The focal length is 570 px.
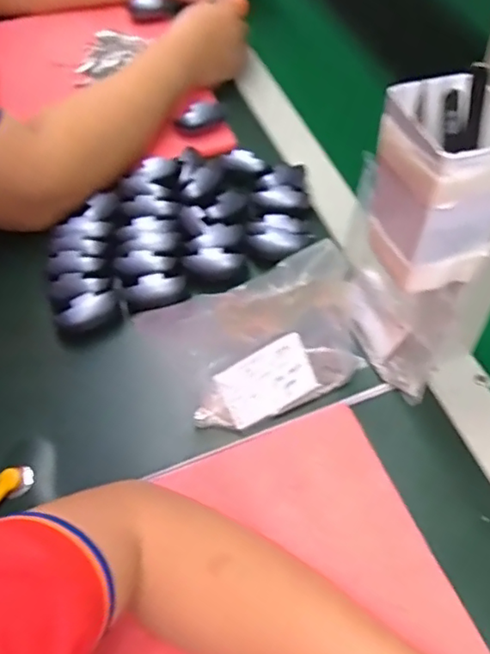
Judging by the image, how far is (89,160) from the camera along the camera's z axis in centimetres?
57.8

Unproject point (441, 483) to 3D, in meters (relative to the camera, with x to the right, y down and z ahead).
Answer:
(0.146, 0.116, 0.405)

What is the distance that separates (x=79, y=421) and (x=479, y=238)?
0.326m

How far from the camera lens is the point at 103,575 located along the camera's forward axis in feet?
0.919

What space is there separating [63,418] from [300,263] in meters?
0.232

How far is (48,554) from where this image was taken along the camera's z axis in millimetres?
260

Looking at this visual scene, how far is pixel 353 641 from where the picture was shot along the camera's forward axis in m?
0.293

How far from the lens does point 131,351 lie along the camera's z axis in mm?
488

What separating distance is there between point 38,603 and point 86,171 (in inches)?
17.23

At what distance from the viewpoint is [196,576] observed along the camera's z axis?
30.5cm

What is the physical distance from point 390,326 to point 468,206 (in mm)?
150

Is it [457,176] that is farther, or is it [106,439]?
[106,439]

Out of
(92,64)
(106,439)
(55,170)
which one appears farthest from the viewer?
(92,64)

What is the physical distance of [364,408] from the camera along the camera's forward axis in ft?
1.440

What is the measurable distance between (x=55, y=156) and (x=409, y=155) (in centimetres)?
36.4

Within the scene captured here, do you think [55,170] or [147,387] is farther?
[55,170]

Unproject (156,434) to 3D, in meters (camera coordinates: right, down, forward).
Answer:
(-0.068, 0.085, 0.446)

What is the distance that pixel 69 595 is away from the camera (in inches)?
9.94

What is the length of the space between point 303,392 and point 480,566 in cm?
17.5

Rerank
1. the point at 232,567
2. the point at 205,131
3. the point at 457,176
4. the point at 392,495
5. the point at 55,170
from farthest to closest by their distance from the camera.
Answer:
the point at 205,131 → the point at 55,170 → the point at 392,495 → the point at 232,567 → the point at 457,176

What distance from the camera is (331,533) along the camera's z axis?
14.49 inches

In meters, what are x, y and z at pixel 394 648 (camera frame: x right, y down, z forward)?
(0.080, 0.173, 0.289)
